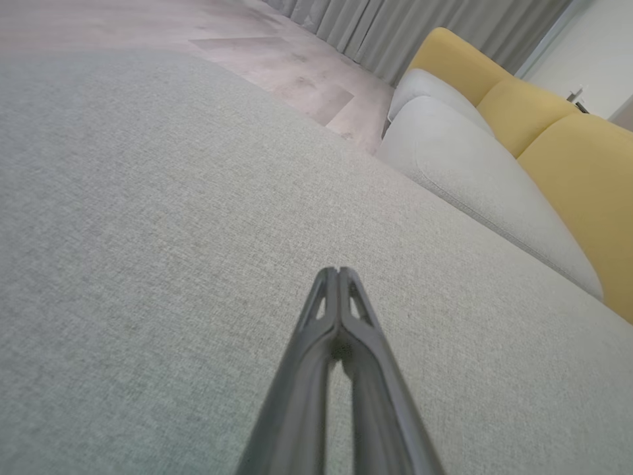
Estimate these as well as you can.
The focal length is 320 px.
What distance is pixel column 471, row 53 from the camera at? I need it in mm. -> Roughly 2409 mm.
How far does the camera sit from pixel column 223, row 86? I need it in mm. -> Roughly 368 mm.
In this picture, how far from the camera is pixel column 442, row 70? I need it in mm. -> Roughly 2515 mm.
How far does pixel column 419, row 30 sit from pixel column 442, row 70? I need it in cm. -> Roughly 91.8 cm.
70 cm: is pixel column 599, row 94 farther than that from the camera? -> Yes.
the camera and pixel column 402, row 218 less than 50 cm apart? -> Yes.
